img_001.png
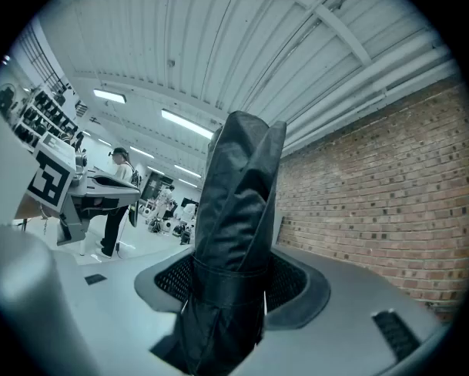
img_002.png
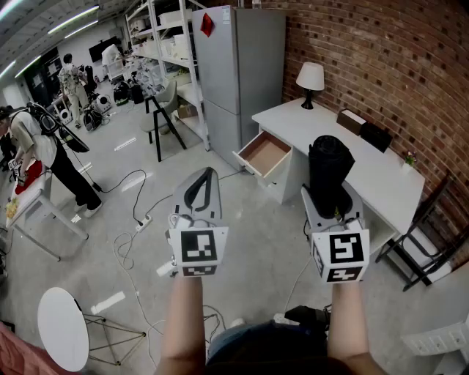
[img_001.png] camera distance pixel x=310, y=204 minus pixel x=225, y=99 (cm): -44.1
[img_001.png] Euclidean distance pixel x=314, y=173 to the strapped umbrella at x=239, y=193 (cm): 150.0
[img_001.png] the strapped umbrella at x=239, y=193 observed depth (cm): 7.7
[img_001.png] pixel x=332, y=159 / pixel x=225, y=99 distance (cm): 171.5
